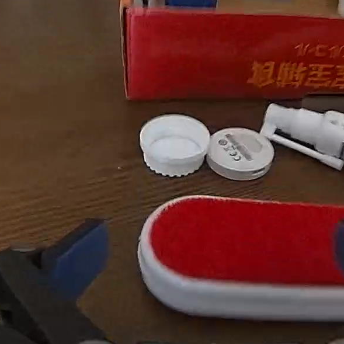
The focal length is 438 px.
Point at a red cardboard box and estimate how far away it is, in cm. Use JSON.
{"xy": [308, 61], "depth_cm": 30.9}
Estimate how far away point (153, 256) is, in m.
0.17
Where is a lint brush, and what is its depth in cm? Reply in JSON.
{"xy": [261, 242], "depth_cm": 18.0}
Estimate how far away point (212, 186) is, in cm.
24.9
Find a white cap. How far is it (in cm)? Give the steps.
Location: (174, 146)
Opposite edges: (139, 145), (208, 145)
Size in the image = 208 − 139 = 69 px
Actual size ≈ 4.0 cm
Distance = focal length × actual size ÷ size in the image = 438 × 4.0 ÷ 69 = 25.4 cm
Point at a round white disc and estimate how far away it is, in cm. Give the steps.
Location: (240, 153)
Opposite edges: (207, 148), (272, 161)
Size in the image = √((272 − 207)² + (161 − 148)²) = 66 px
Actual size ≈ 3.9 cm
Distance = focal length × actual size ÷ size in the image = 438 × 3.9 ÷ 66 = 25.9 cm
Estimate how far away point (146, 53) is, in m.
0.29
